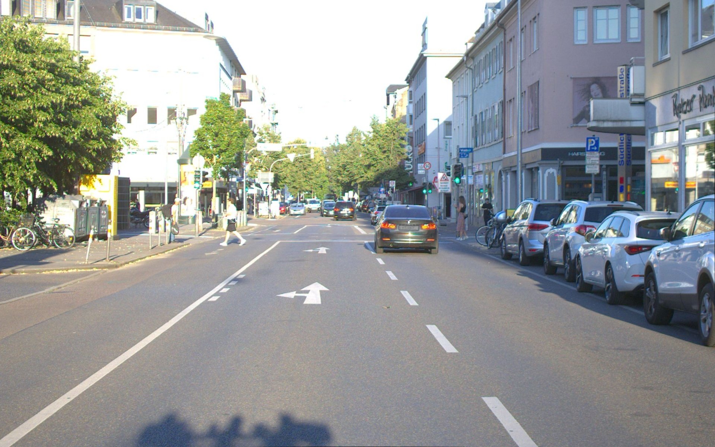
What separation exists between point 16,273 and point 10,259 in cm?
475

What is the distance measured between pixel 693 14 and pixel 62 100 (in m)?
19.2

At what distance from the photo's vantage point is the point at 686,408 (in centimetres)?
952

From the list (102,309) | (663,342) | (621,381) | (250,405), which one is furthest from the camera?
(102,309)

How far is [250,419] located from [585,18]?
160ft

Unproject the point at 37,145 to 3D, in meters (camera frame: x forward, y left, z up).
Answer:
(37.46, 9.32, 2.16)

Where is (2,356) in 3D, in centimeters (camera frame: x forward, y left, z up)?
(1292, 357, -138)

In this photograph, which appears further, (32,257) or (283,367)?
(32,257)

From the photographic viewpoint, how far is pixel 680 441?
8219 mm

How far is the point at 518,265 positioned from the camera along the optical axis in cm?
3086

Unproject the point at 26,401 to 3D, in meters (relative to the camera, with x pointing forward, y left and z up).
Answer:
(9.87, 2.55, -1.40)

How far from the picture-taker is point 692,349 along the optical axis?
1349 centimetres

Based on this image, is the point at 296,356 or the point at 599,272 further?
the point at 599,272

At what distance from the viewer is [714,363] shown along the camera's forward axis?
40.6ft

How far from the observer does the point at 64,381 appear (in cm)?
1088

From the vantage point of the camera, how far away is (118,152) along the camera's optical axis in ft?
162

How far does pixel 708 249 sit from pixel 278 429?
7.35 metres

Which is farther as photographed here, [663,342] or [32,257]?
[32,257]

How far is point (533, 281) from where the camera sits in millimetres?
25015

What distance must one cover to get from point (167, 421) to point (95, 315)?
30.0 feet

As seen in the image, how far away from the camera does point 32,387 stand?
34.5 ft

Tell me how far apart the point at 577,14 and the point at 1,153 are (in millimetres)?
27960

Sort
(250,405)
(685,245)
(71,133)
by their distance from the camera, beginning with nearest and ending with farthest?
(250,405)
(685,245)
(71,133)
